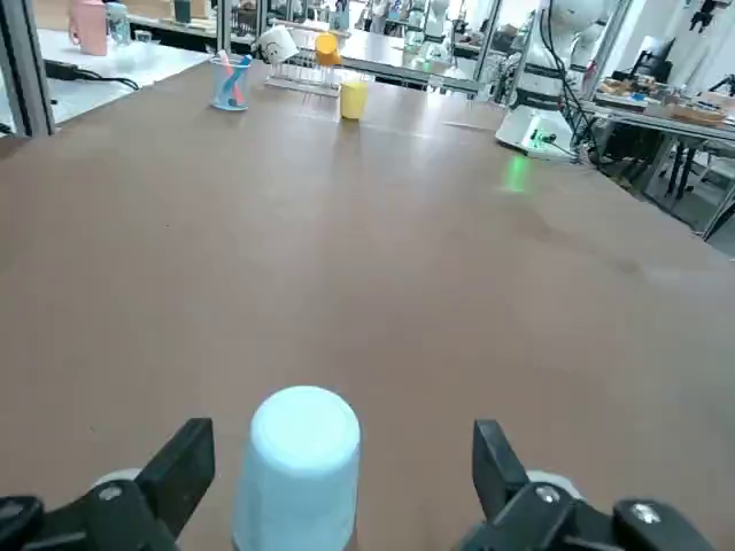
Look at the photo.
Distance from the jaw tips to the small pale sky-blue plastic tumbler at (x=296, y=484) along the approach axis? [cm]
Depth-wise, along the approach, the small pale sky-blue plastic tumbler at (x=296, y=484) lies in front of the fingers by 5.6 cm.
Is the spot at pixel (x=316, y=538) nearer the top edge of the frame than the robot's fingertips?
No.
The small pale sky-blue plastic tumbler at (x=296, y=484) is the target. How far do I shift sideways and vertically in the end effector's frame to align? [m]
The sideways and vertical offset from the gripper's axis to the small pale sky-blue plastic tumbler at (x=296, y=484) is 0.029 m to the left and 0.058 m down.
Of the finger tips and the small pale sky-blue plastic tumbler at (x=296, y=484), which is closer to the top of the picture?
The finger tips are nearer the top of the picture than the small pale sky-blue plastic tumbler at (x=296, y=484).
